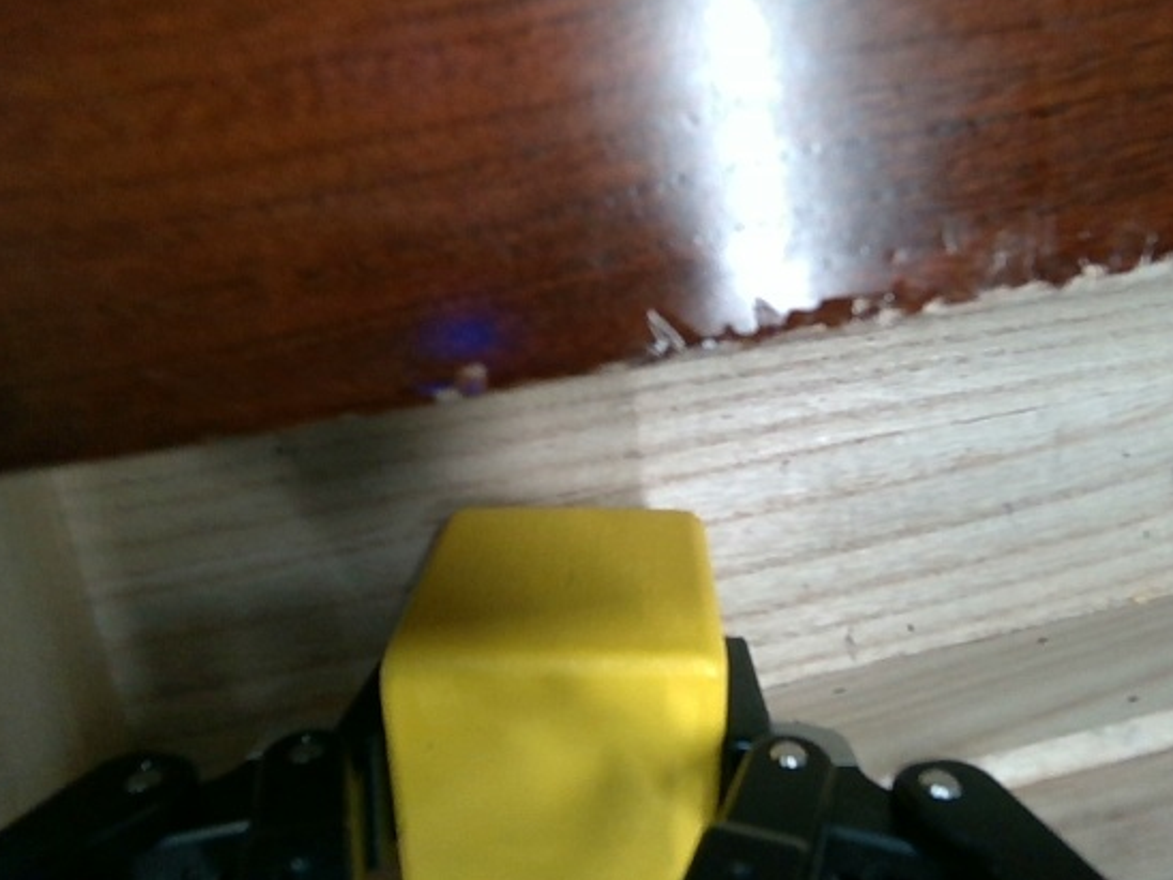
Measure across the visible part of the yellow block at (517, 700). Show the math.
Physical span ≈ 4.9 cm
Endpoints: (384, 700), (724, 700)
Span in pixels = 724 - 384 = 340 px
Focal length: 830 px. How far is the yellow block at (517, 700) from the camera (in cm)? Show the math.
Depth = focal length × physical span / span in pixels = 830 × 4.9 / 340 = 12.0 cm
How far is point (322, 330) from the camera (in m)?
0.084
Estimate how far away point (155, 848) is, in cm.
10.0
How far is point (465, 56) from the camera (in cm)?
8.3
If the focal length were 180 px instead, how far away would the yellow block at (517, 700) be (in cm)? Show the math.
Depth = focal length × physical span / span in pixels = 180 × 4.9 / 340 = 2.6 cm
